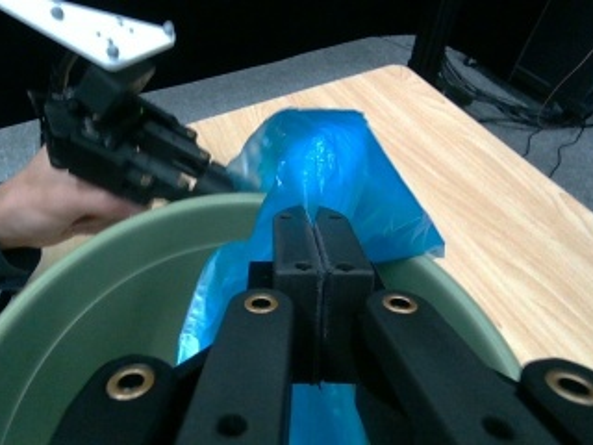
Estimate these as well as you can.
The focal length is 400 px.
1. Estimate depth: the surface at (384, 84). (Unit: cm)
Around 62.7 cm.
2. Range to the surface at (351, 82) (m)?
Around 0.628 m.
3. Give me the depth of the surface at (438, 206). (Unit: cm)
Around 47.0 cm.
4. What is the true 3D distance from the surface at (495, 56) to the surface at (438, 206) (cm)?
Around 139.0 cm.
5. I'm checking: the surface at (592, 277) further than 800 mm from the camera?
No.
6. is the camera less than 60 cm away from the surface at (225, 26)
No.
